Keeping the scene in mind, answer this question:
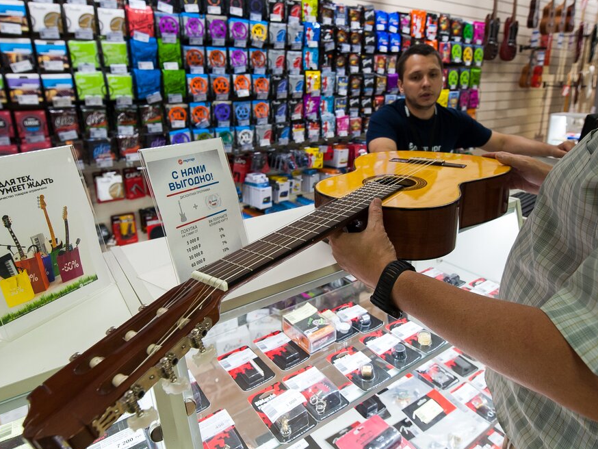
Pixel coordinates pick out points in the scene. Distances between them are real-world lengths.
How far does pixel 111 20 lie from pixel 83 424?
2577 millimetres

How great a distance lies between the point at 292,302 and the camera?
1.67 metres

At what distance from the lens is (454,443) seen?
1544mm

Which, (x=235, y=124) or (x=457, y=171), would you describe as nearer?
(x=457, y=171)

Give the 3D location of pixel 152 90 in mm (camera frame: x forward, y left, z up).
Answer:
(2592, 945, 874)

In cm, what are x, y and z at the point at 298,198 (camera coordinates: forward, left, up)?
(353, 0, 24)

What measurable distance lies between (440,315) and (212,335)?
0.99 meters

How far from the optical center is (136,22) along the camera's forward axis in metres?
2.43

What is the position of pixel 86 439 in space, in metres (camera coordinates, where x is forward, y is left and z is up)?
(0.43, 0.21, -0.21)

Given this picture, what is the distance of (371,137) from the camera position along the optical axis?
99.7 inches

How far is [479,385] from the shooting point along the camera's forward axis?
176 centimetres

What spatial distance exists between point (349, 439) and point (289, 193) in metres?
2.11

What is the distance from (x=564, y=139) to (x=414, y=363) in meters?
3.64

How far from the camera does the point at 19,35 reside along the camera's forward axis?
2.26 m

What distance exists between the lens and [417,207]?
0.95 meters

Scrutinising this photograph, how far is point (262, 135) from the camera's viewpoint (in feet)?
10.2

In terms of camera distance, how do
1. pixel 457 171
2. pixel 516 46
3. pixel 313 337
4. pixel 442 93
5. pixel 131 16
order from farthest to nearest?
1. pixel 516 46
2. pixel 442 93
3. pixel 131 16
4. pixel 313 337
5. pixel 457 171

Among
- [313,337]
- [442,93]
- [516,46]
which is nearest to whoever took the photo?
[313,337]

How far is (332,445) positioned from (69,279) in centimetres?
116

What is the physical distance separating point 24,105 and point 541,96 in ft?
22.1

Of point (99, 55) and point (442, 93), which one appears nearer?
point (99, 55)

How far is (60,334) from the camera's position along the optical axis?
76cm

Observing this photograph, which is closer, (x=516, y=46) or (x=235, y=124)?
(x=235, y=124)
